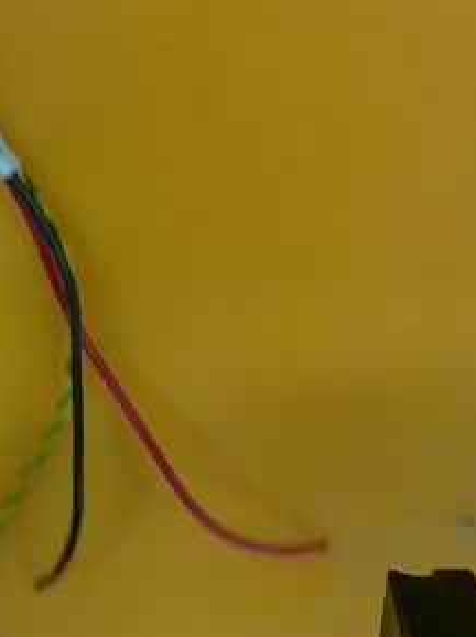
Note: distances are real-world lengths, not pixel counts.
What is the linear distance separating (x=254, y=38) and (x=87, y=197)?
3.9 centimetres

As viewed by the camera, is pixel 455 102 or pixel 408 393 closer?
pixel 455 102

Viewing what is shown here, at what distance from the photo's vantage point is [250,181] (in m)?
0.148

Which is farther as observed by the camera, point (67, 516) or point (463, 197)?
point (67, 516)

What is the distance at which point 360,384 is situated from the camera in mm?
166

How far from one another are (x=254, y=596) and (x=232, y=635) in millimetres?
11

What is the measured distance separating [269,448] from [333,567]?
0.031 m

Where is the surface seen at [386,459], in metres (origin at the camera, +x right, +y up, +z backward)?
(0.028, -0.026, -0.174)

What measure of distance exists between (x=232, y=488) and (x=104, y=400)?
0.101ft

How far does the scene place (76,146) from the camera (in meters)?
0.144

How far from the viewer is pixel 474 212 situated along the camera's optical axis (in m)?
0.152

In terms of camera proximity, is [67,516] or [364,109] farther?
[67,516]

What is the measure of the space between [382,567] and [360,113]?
0.093m

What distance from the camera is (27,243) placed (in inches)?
5.96

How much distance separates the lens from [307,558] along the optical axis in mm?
184

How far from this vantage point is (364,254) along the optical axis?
15.5 centimetres

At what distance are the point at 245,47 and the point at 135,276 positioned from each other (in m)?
0.045

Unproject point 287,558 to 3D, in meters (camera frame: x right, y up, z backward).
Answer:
(0.010, -0.047, -0.183)

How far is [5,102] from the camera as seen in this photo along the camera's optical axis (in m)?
0.140

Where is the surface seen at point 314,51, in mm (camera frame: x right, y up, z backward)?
(13, 43, -138)

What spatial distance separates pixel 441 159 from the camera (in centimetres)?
14.7
